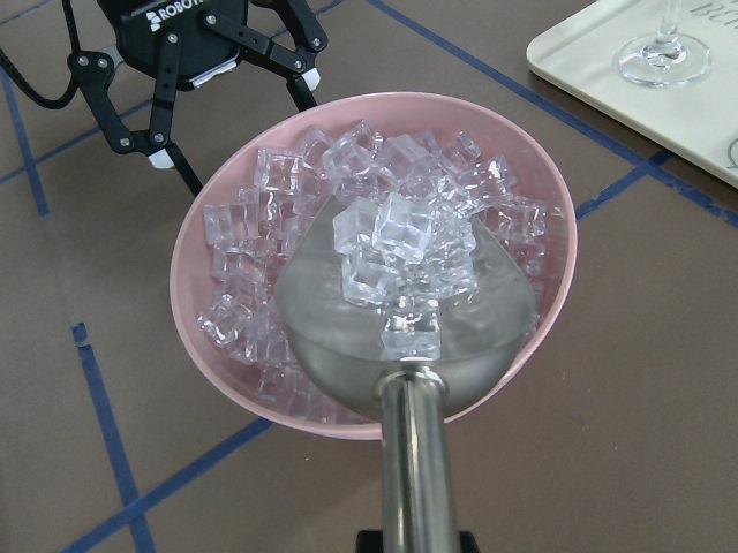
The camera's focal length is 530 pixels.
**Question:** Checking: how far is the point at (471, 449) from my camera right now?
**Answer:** 28.8 cm

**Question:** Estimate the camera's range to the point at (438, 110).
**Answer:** 31.3 cm

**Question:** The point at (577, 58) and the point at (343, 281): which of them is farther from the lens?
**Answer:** the point at (577, 58)

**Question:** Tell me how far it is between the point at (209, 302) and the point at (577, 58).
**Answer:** 36.9 cm

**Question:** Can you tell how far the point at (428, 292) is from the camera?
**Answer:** 15.5 cm

